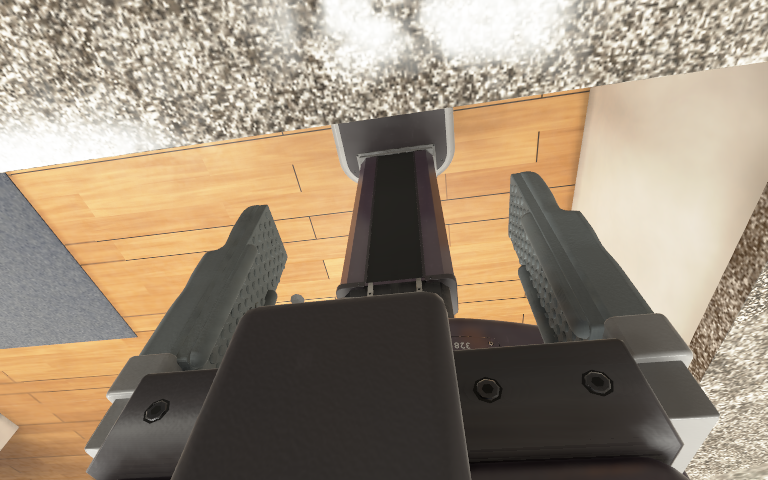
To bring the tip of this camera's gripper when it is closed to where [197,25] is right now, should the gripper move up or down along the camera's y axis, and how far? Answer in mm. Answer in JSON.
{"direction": "up", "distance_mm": 263}

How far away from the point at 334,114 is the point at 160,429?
0.527m

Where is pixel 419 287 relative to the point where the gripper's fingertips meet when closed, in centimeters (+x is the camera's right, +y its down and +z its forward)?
(6.7, 10.2, 59.9)

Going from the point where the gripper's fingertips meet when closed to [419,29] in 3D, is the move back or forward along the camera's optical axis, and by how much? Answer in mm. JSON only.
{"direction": "forward", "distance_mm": 326}

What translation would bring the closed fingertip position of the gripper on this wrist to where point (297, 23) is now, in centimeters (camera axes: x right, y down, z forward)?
(-11.1, -26.3, 32.5)

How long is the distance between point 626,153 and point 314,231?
1269mm

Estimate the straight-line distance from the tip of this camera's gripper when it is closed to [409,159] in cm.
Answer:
111.1

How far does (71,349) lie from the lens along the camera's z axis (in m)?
2.404

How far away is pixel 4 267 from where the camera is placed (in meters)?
1.994

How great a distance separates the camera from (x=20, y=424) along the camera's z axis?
9.781ft

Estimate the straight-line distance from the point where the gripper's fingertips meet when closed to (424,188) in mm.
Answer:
930

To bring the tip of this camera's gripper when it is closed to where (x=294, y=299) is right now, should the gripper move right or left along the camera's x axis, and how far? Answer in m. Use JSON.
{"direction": "left", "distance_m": 0.017}

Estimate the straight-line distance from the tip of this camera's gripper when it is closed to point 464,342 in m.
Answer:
0.219

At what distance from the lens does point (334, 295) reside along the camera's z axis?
2064mm

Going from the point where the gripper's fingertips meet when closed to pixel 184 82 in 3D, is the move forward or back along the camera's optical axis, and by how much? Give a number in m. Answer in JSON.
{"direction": "forward", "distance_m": 0.372}

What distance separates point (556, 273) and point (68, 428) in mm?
4098

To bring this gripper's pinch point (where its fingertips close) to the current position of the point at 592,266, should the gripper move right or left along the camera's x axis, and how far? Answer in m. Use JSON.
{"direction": "right", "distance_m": 0.050}

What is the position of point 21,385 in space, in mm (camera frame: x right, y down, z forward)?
(-2504, 1005, 2659)

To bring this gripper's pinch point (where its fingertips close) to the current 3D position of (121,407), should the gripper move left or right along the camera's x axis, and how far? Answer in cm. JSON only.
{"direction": "left", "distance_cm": 6.1}

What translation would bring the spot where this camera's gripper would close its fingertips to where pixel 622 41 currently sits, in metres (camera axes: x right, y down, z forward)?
(0.299, -0.242, 0.328)
